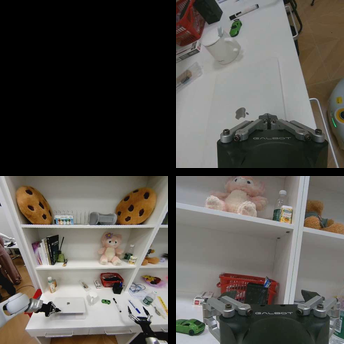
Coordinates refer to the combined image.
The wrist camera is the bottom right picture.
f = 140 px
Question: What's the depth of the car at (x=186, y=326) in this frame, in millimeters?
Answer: About 313 millimeters.

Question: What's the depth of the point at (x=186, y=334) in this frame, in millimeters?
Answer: About 310 millimeters.

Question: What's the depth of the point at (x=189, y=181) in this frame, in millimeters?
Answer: About 690 millimeters.

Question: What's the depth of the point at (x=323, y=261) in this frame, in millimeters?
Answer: About 787 millimeters.

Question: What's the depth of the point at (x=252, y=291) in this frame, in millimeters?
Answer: About 456 millimeters.

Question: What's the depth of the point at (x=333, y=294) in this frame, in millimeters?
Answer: About 794 millimeters.

